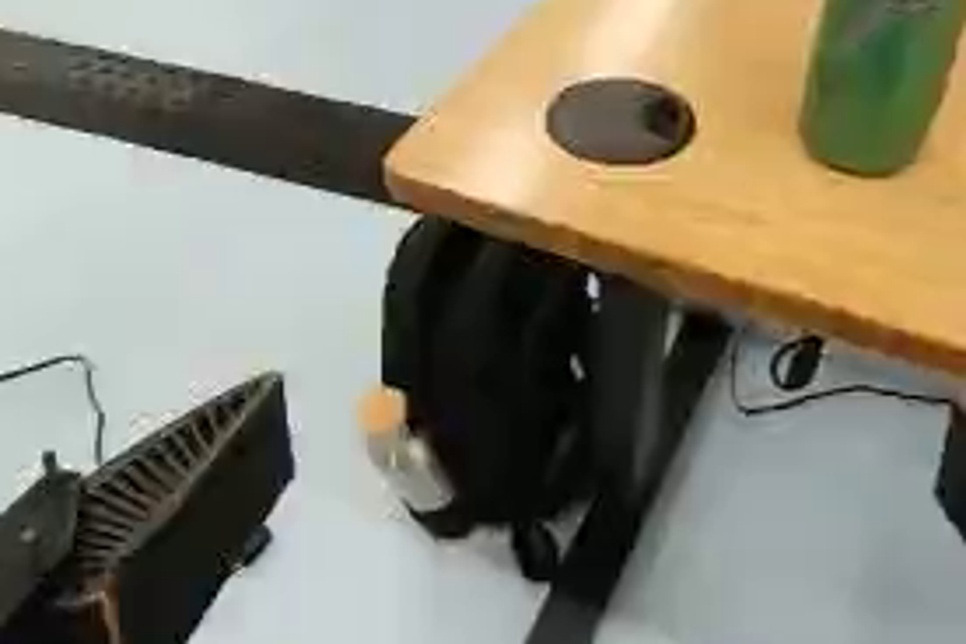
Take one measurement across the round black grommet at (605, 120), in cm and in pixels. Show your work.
True span ≈ 9.3 cm
Edges: (547, 120), (694, 120)
Apparent span = 694 - 547 = 147 px
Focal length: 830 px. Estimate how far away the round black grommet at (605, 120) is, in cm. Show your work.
Distance = focal length · true span / apparent span = 830 · 9.3 / 147 = 52.5 cm
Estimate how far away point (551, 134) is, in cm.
51.3
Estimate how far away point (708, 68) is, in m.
0.577
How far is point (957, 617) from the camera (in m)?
1.019
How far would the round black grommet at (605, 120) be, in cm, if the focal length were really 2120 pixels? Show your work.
Distance = focal length · true span / apparent span = 2120 · 9.3 / 147 = 134.1 cm
